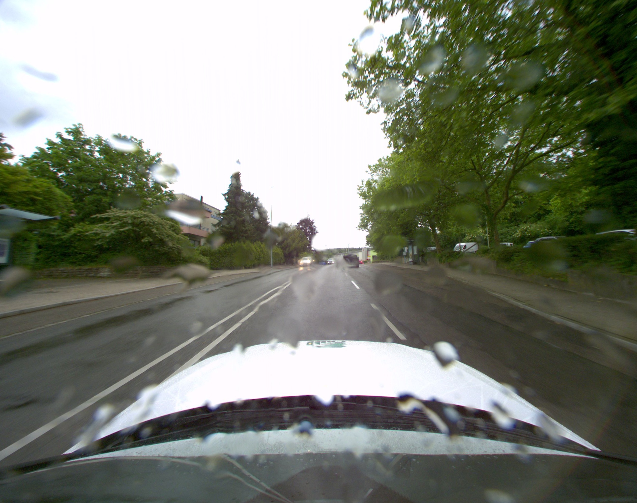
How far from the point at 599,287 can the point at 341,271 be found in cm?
1458

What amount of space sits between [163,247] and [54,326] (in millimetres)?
11315

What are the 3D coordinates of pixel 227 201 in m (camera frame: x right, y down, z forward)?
(-11.35, -5.79, 28.44)

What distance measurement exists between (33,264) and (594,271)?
64.7ft

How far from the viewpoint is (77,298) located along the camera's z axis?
24.7 ft

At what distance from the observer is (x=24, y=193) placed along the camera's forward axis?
933 centimetres

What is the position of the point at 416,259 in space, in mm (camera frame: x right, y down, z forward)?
(10111, 1043, 25685)

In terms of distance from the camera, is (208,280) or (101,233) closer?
(208,280)

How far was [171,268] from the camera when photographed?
1606 cm

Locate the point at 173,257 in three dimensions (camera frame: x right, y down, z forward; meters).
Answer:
(-10.36, 0.48, 16.56)

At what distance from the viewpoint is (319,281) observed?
12291mm

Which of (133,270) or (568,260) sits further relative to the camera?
(133,270)

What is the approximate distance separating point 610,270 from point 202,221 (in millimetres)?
37059

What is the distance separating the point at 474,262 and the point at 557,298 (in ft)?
32.3

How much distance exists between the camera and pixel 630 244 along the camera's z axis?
599 centimetres

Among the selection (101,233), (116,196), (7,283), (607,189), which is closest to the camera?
(607,189)

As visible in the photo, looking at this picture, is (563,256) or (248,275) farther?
(248,275)

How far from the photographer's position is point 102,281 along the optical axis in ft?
39.2

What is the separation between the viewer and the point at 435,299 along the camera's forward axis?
25.5 feet

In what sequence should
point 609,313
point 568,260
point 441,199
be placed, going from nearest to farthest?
1. point 609,313
2. point 568,260
3. point 441,199

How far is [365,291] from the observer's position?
8.99 m

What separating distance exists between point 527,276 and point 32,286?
2021 cm

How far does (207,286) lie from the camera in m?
11.1
